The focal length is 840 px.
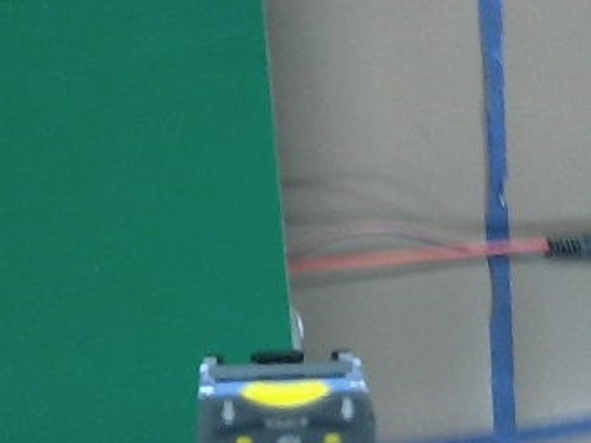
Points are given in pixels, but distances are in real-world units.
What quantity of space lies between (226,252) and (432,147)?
118mm

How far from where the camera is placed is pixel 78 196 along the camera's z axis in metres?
0.25

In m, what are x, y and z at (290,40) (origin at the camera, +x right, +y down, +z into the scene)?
(-0.002, -0.069, 0.322)

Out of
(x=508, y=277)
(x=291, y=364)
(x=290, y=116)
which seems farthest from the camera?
(x=508, y=277)

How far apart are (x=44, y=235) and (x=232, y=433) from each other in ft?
0.40

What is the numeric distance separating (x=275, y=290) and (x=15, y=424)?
9.1 centimetres

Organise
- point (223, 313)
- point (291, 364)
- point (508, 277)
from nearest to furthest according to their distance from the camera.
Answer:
point (291, 364) < point (223, 313) < point (508, 277)

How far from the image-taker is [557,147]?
0.35m

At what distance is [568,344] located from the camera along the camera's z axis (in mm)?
369

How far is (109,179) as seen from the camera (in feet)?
0.81

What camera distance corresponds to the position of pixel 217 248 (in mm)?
258

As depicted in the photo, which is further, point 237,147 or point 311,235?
point 311,235

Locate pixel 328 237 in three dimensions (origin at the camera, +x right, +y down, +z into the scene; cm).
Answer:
(1.3, 0.7, 33.9)

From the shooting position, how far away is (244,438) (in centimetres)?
14.8

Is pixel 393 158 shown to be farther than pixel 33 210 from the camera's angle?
Yes

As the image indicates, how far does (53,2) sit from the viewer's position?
0.769ft

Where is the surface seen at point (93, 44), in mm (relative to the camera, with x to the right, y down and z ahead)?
(-58, -51, 239)

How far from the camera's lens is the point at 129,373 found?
26.0cm

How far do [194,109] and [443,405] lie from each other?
0.607 feet

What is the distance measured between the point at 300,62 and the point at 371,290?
97 mm

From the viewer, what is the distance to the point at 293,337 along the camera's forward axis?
0.27 metres

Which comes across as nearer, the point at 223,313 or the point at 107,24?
the point at 107,24
